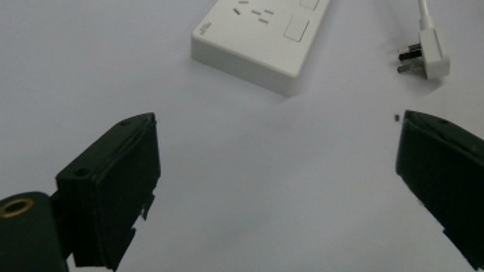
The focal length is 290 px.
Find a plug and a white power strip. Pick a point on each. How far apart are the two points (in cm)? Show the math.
Plug: pixel (423, 57), depth ≈ 23.5 cm
White power strip: pixel (254, 33), depth ≈ 22.7 cm
Gap in the image plane ≈ 13.7 cm
Depth gap = 23.5 - 22.7 = 0.8 cm
Straight-line distance = sqrt(gap in the image plane^2 + depth gap^2) = sqrt(13.7^2 + 0.8^2) = 13.7 cm
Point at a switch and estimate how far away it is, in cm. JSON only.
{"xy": [299, 22], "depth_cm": 24.0}
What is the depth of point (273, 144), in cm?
20.5
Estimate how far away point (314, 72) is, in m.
0.246
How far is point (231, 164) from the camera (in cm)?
19.4
